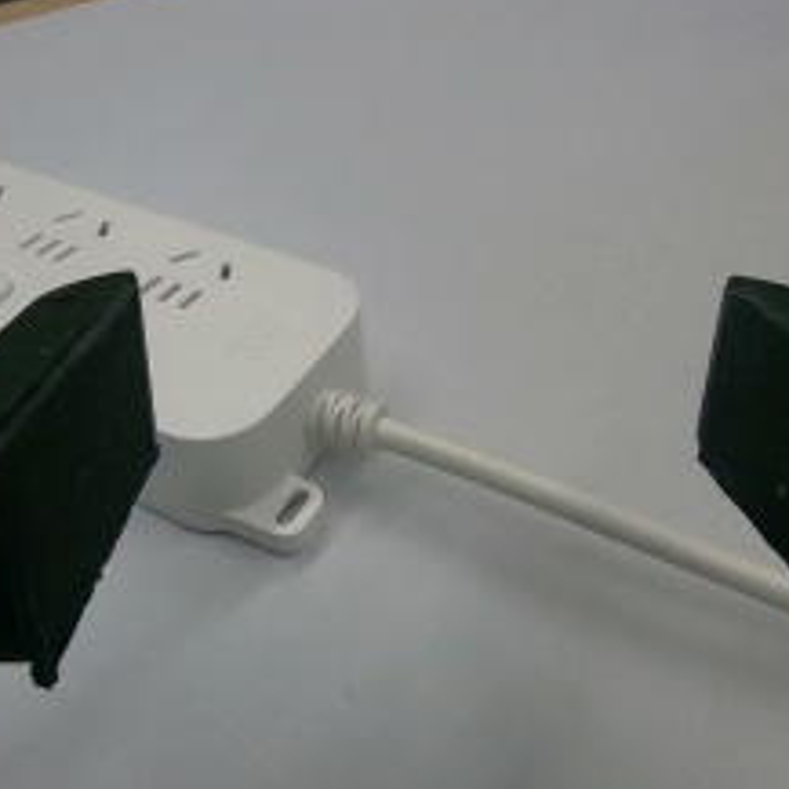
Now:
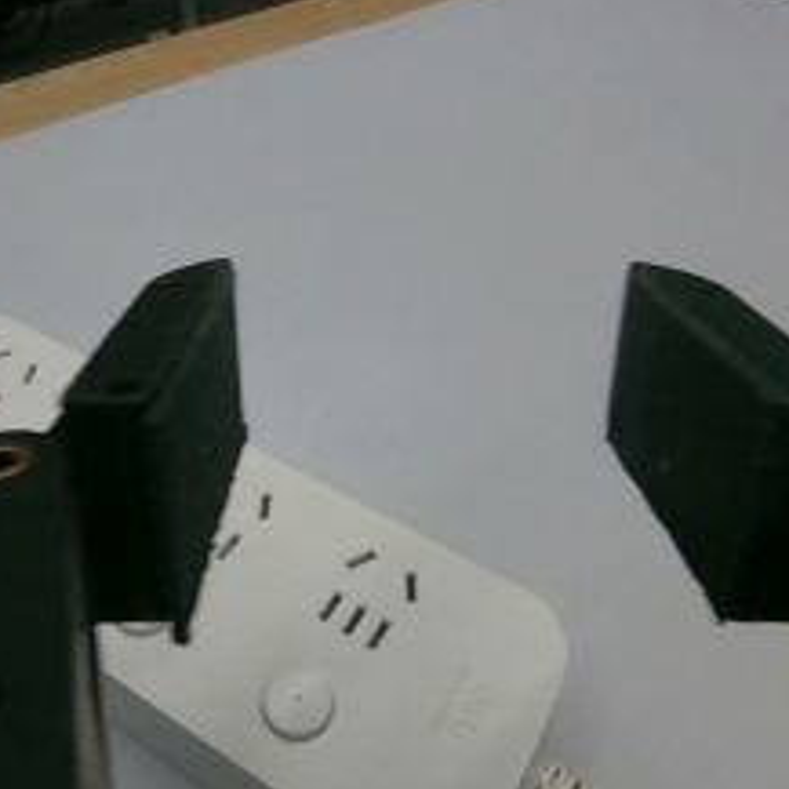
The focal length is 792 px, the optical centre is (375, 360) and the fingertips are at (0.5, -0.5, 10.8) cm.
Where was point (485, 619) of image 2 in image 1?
[289, 287]
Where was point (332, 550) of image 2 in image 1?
[158, 252]
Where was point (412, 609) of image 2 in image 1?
[224, 284]
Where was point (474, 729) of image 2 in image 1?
[265, 350]
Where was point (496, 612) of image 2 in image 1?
[299, 282]
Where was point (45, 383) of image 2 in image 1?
out of view
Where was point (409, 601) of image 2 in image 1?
[222, 280]
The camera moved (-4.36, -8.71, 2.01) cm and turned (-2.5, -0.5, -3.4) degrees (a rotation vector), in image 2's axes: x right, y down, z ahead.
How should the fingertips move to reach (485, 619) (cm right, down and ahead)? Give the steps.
Same point in image 1: (289, 287)
Lens distortion: small
Without the rotation = (289, 287) rotated by (2.5, 0.5, 3.4) degrees = (301, 247)
Shift in y = 247 - 619 = -372 px
Pixels from centre = 247 - 360 = -113 px
Depth = (focal length · move down - pixels from centre · move ahead) / shift = (792 · (-8.71) - (-113) · 2.01) / (-372) = (-6898.32 - (-227.13)) / (-372) = -6671.19 / (-372) = 17.9 cm
Right of the camera = (x - centre x) · depth / focal length = (485 - 375) · 17.9 / 792 = 2.5 cm
Down from the camera = (y - centre y) · depth / focal length = (619 - 360) · 17.9 / 792 = 5.9 cm
From the fingertips = (right, down, depth) - fingertips = (2.5, 5.9, 17.9) - (0.5, -0.5, 10.8) = (2.0, 6.4, 7.1) cm
Between the fingers? no
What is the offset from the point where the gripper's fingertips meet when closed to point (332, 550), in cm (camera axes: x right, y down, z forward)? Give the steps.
Same point in image 1: (158, 252)
Lens distortion: small
Without the rotation = (158, 252) rotated by (2.5, 0.5, 3.4) degrees = (172, 204)
Shift in y = 204 - 550 = -346 px
Pixels from centre = 204 - 360 = -156 px
Depth = (focal length · move down - pixels from centre · move ahead) / shift = (792 · (-8.71) - (-156) · 2.01) / (-346) = (-6898.32 - (-313.56)) / (-346) = -6584.76 / (-346) = 19.0 cm
Right of the camera = (x - centre x) · depth / focal length = (332 - 375) · 19.0 / 792 = -1.0 cm
Down from the camera = (y - centre y) · depth / focal length = (550 - 360) · 19.0 / 792 = 4.6 cm
From the fingertips = (right, down, depth) - fingertips = (-1.0, 4.6, 19.0) - (0.5, -0.5, 10.8) = (-1.5, 5.1, 8.2) cm
Between the fingers? no
